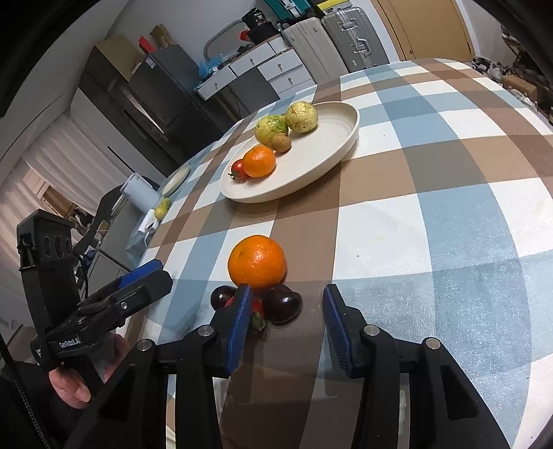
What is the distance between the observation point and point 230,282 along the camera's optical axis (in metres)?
0.189

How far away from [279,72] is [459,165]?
5.926ft

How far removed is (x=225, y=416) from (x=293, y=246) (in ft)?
0.487

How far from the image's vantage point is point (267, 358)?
0.417ft

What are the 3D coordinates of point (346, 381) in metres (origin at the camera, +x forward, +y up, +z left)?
(0.095, -0.079, -0.033)

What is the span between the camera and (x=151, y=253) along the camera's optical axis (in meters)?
0.355

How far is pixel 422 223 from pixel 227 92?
7.932 feet

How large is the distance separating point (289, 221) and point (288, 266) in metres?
0.047

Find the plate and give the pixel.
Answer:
(340, 145)

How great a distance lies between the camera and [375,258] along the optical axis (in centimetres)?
13.0

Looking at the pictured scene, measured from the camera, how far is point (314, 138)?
0.256m

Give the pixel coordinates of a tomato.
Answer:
(256, 306)

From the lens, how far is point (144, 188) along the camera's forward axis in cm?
95.7

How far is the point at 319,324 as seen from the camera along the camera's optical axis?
4.91 inches

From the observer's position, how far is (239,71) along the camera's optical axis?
1.351m

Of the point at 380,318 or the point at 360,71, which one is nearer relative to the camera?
the point at 380,318

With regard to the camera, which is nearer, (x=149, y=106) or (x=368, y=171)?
(x=368, y=171)

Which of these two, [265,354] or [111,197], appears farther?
[111,197]

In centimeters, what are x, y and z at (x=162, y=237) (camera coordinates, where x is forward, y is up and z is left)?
(36.4, 0.5, 24.3)
